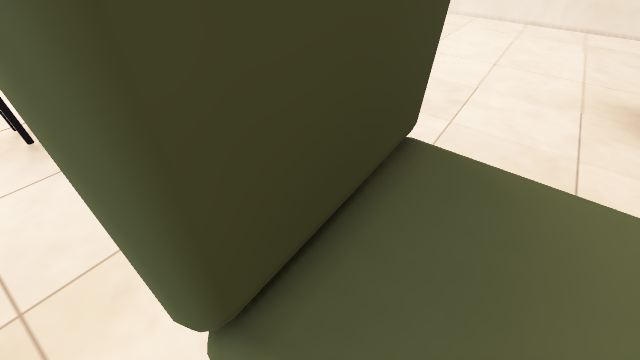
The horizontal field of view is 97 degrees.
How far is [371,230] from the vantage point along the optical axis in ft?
1.171

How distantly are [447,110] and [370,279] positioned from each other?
1.661 metres

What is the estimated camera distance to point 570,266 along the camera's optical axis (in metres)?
0.323

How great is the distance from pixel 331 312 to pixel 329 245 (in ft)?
0.260

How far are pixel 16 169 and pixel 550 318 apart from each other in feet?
5.914

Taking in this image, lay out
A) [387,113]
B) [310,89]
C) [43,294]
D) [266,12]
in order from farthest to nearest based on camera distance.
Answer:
[43,294] → [387,113] → [310,89] → [266,12]

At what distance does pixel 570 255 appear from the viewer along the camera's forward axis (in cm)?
33.5

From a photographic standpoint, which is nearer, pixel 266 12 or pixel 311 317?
pixel 266 12

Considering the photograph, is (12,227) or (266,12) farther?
(12,227)

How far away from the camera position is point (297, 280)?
30.4cm

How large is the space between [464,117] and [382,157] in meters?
1.481

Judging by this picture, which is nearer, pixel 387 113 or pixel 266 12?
pixel 266 12

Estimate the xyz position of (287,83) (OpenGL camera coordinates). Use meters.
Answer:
(-0.021, 0.061, -0.180)

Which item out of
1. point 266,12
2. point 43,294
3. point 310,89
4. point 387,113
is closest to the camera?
point 266,12

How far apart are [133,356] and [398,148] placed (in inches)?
31.25

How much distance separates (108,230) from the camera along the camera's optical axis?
0.157 meters

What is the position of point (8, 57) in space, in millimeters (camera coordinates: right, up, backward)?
(-100, 39, -91)

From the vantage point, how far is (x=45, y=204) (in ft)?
3.500

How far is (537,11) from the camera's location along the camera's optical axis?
3.337 metres

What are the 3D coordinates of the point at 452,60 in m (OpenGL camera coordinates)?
(1.123, 1.013, -2.402)

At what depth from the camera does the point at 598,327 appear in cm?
27.3

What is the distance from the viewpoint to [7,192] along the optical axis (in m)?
1.111

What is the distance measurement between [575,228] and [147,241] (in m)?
0.475
